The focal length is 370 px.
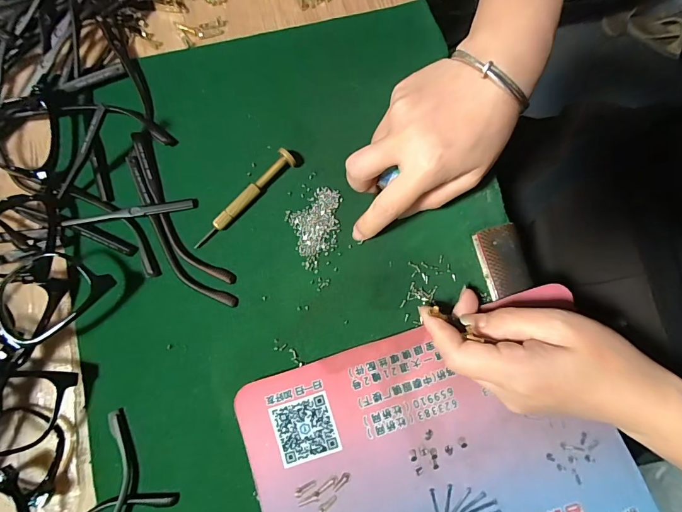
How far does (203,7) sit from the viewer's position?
11.79 inches

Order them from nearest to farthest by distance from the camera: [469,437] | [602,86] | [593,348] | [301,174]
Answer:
[593,348]
[469,437]
[301,174]
[602,86]

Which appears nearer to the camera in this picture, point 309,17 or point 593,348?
point 593,348

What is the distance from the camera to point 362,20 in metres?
0.301

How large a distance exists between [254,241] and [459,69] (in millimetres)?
174

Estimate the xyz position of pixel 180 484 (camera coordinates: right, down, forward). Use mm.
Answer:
(-104, 147, 237)

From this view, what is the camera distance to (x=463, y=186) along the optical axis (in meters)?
0.239

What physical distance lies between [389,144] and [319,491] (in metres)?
0.223

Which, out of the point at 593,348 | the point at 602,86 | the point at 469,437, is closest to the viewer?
the point at 593,348

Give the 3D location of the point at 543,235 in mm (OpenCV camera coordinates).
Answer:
(191, -19, 346)

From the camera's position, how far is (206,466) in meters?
0.240

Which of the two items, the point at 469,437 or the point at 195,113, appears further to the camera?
the point at 195,113

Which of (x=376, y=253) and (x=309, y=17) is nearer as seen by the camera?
(x=376, y=253)

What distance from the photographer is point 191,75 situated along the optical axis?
0.290m

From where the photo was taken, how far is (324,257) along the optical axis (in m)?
0.265

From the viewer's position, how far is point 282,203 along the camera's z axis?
10.67 inches

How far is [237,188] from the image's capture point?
27.2cm

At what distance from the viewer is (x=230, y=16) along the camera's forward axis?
301 millimetres

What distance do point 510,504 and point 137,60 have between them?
0.414 m

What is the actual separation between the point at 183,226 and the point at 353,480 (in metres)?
0.207

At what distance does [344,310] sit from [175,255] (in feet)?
0.416

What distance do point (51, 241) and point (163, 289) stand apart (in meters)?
0.085

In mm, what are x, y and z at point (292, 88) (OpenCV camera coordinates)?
(-38, -133, 292)
